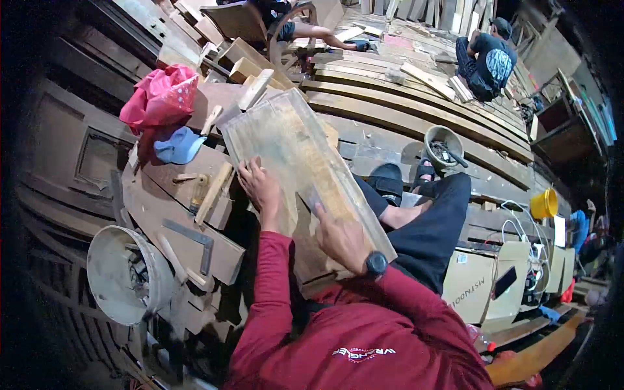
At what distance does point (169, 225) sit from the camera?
1.707 feet

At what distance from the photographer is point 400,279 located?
366 millimetres

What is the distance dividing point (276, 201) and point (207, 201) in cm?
23.1

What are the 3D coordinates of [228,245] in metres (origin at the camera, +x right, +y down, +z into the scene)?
(-0.250, 0.148, 0.498)

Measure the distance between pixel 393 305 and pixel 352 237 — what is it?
182 millimetres

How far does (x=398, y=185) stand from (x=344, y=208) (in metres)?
0.243

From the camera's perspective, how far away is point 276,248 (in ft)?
1.456

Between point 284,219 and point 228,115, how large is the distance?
1.303ft

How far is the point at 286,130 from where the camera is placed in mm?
541

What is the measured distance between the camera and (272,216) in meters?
0.462

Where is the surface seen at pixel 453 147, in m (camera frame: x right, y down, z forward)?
(0.911, -0.300, 1.100)

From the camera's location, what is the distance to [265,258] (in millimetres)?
427

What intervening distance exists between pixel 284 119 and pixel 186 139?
398 millimetres

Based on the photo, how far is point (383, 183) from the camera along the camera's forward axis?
24.85 inches

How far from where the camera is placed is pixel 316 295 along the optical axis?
471 millimetres

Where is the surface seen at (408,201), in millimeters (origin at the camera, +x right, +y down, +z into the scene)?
(349, 40, 727)

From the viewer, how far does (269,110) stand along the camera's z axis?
1.825 feet
